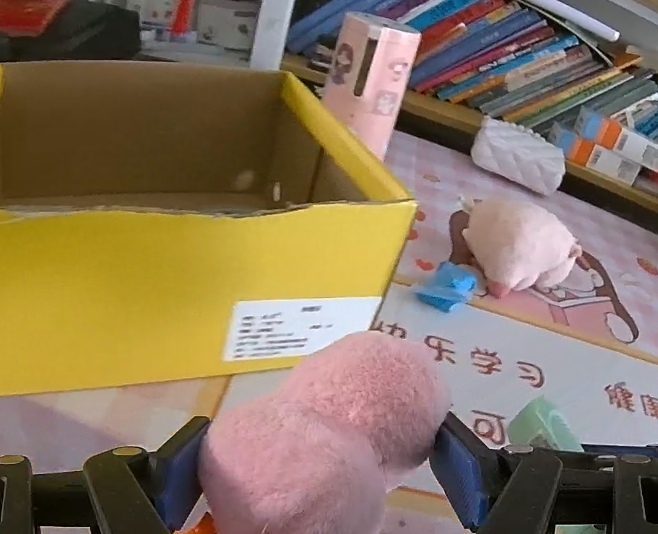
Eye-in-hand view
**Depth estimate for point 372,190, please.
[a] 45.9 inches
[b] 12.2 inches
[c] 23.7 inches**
b

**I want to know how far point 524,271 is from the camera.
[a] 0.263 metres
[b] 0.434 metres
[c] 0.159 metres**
b

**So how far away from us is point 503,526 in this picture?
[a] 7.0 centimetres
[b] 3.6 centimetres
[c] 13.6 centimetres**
a

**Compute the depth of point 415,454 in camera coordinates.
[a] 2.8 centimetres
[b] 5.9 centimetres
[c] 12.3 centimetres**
c

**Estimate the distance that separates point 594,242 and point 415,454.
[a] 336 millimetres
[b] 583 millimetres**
b

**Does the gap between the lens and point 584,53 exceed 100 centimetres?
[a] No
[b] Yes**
a

